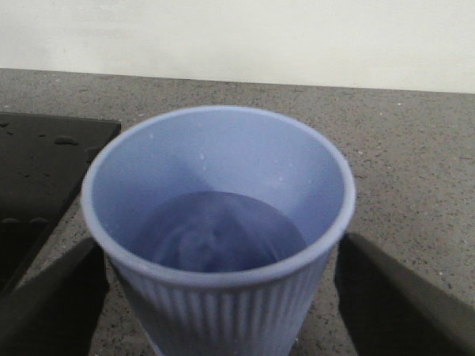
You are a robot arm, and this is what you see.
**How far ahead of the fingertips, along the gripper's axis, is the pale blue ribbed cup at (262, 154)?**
2.1 centimeters in the pointing direction.

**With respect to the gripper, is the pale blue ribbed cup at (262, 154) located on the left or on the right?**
It's right for the pale blue ribbed cup at (262, 154).

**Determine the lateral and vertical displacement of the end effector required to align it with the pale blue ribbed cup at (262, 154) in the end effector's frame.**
In the gripper's frame, pointing the fingers straight at the pale blue ribbed cup at (262, 154) calls for a shift of 1.2 centimeters right and 2.7 centimeters up.

